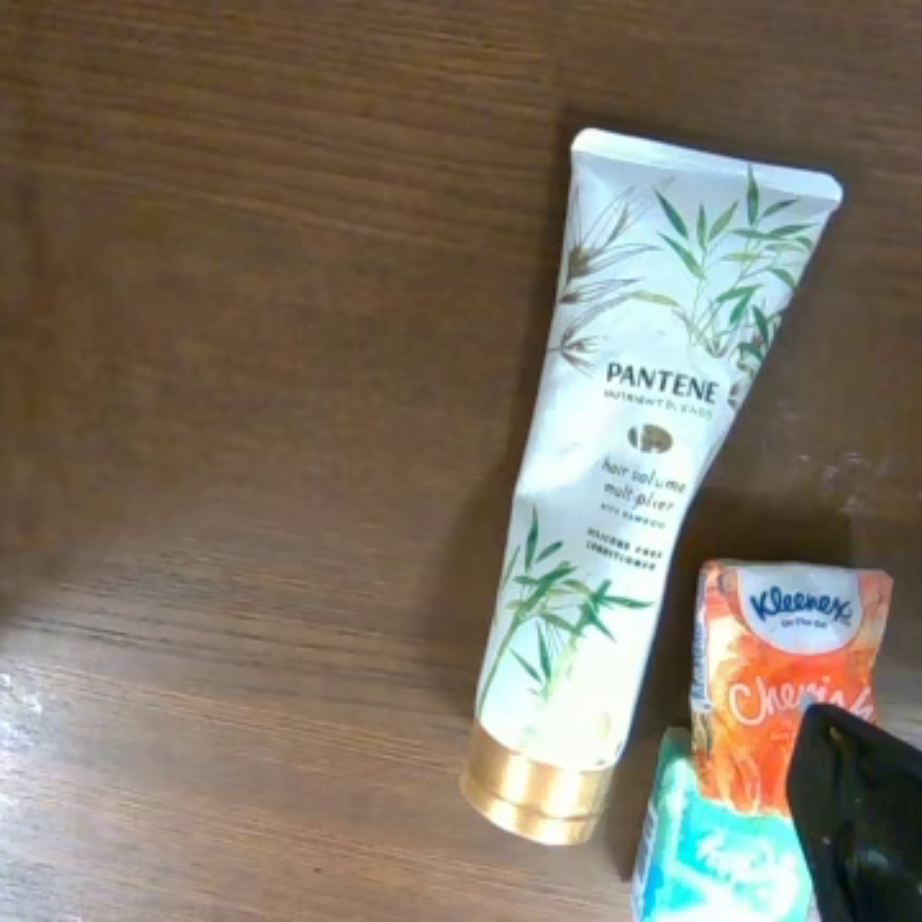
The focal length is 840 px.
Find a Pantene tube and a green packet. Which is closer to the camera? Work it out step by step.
Pantene tube: at (695, 226), depth ≈ 23.4 cm
Green packet: at (723, 861), depth ≈ 27.2 cm
Depths: 23.4 < 27.2
Answer: Pantene tube
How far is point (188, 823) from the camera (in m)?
0.33
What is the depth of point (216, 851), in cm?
33.4
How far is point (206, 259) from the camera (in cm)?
27.5
